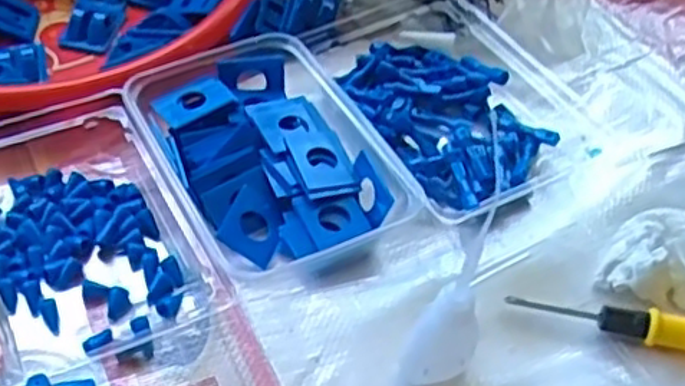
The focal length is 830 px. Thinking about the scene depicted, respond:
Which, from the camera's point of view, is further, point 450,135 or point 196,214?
point 450,135

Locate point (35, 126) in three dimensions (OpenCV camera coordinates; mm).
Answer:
(-180, -39, 476)

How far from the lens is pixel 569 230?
46.8 centimetres

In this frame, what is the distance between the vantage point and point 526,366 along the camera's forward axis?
1.334 feet

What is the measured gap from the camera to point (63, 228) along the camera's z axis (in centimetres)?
44.1

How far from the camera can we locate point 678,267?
435 mm

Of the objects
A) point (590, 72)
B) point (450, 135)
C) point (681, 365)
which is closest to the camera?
point (681, 365)

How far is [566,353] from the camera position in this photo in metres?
0.41

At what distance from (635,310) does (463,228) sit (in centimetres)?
9.9

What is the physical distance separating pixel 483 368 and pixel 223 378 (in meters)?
0.12

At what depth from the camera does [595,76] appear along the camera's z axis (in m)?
0.56

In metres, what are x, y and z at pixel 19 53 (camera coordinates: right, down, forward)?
(-0.209, -0.090, 0.526)

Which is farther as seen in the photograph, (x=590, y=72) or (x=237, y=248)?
(x=590, y=72)

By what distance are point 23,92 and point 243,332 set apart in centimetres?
21.4

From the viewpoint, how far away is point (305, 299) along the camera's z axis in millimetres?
429

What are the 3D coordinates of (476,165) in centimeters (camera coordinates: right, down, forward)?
(7.5, -1.5, 48.5)

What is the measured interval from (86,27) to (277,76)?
147 mm

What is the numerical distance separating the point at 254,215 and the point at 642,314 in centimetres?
20.1

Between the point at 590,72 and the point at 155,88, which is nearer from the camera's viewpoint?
the point at 155,88

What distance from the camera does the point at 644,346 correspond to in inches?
16.25

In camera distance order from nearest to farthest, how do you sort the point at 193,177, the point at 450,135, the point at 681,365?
the point at 681,365
the point at 193,177
the point at 450,135

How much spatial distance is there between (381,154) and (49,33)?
0.27 m

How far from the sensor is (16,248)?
0.43 m
